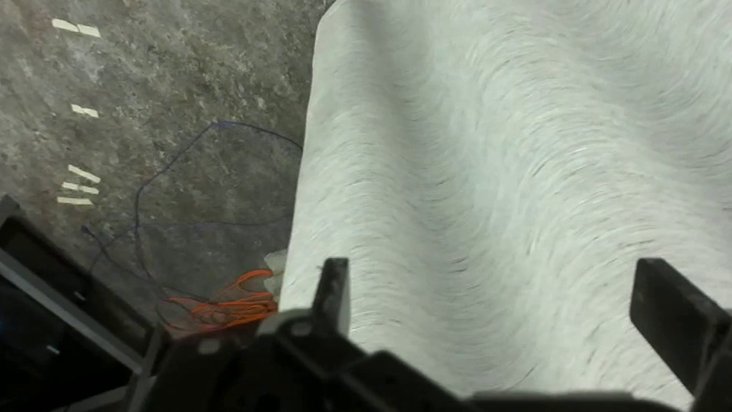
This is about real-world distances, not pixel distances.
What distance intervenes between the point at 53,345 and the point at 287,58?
4.909 feet

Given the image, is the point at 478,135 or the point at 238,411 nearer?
the point at 238,411

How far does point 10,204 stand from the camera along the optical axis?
78.39 inches

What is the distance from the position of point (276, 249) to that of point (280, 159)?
1.546 ft

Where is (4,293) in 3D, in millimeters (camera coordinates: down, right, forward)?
(311, -1281, 1922)

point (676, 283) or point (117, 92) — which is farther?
point (117, 92)

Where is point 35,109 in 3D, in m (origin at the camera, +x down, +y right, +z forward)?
(-0.310, -1.064, 1.742)

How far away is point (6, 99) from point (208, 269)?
0.953 m

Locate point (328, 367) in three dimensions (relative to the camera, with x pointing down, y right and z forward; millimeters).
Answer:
(31, -7, 100)

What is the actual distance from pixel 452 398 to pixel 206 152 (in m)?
1.883

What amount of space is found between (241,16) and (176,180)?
686mm

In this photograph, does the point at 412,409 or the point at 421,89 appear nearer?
the point at 412,409

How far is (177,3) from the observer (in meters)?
1.534

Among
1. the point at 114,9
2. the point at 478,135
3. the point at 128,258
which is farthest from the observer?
the point at 128,258

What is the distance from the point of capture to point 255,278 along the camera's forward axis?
7.612 feet

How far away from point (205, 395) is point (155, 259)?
2.294 m

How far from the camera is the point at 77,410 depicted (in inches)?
100.13

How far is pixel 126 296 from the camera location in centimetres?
237.8

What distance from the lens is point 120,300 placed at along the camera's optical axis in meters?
2.401

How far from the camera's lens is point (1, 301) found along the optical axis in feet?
6.303

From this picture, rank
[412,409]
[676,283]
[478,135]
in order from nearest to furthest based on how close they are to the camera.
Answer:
[412,409], [676,283], [478,135]

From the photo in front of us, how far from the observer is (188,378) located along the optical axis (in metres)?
0.100

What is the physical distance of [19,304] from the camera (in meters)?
1.975
